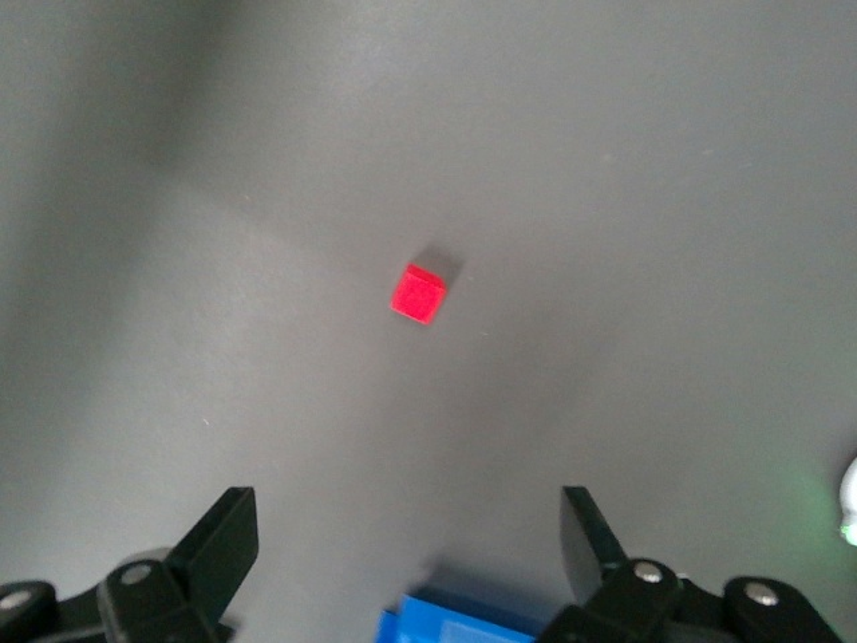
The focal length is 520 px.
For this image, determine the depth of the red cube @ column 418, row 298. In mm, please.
Estimated at 445 mm.
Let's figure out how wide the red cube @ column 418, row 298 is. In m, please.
Probably around 0.040 m.
